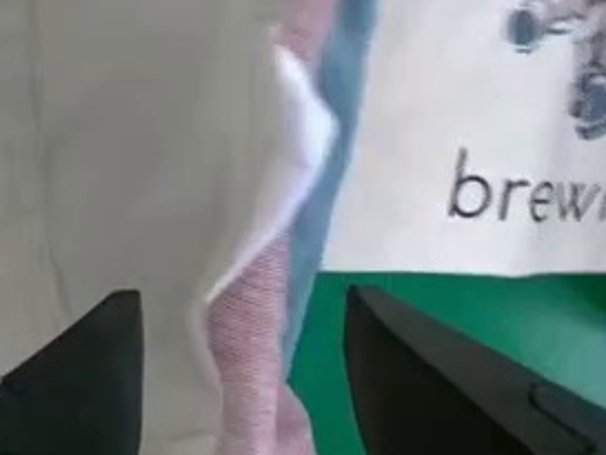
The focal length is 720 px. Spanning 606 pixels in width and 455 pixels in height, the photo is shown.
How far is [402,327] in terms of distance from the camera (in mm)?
96

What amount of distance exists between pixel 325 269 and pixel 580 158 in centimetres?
14.1

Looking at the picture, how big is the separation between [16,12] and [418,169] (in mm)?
177

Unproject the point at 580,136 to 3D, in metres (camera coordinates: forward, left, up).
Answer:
(0.361, -0.126, 0.043)

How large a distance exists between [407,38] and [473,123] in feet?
0.17

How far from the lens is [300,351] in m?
0.32

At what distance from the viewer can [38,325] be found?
9.39 inches

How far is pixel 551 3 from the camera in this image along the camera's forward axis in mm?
329

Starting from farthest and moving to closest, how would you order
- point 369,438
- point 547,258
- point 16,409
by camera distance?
point 547,258 > point 369,438 > point 16,409

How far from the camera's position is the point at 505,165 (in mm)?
341

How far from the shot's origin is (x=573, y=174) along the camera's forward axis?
1.199 ft

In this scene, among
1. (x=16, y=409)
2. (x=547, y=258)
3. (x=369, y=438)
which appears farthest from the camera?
(x=547, y=258)

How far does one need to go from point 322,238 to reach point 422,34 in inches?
3.61

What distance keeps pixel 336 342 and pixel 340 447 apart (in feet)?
0.18

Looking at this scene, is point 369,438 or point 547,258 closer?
point 369,438

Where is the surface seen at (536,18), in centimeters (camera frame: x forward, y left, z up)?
(32.8, -9.7, 9.0)

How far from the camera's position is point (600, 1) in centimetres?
34.3

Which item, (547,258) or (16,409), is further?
(547,258)

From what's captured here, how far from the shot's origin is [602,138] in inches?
14.52

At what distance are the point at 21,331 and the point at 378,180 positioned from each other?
0.514 ft

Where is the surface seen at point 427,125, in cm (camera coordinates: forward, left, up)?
(31.4, -5.0, 4.3)

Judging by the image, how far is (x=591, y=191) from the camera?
0.38 m
